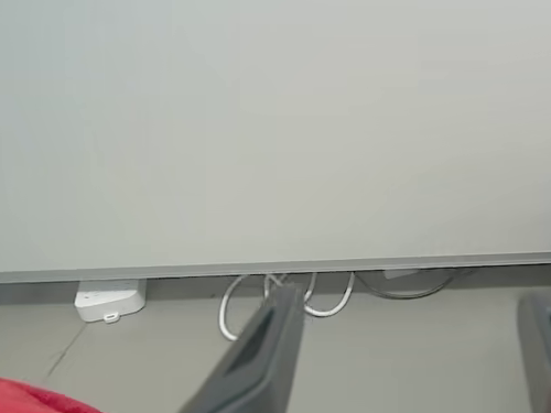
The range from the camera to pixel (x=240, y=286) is 0.874 m.
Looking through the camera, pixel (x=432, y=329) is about 0.710 m away.
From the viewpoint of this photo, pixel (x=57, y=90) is 0.702 m away.
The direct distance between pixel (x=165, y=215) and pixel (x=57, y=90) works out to 0.185 m.
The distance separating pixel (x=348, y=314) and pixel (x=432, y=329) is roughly 0.127 m.
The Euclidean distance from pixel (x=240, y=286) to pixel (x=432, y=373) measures 0.348 m.
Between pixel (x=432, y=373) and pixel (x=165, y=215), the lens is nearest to pixel (x=432, y=373).
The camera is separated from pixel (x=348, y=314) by 0.773 m.
